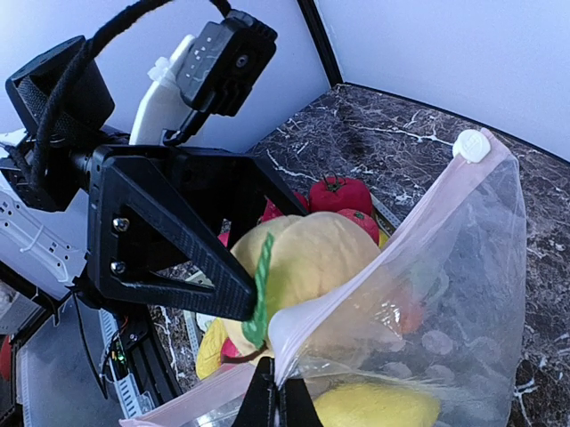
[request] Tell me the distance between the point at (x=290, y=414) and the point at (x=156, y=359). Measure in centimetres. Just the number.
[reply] 47.6
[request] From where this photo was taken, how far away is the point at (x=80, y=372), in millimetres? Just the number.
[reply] 482
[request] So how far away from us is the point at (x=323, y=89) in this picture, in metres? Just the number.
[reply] 0.814
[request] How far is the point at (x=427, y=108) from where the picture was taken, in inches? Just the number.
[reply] 22.6
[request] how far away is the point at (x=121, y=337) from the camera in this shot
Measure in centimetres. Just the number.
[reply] 49.5
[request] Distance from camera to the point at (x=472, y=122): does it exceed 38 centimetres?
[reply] yes
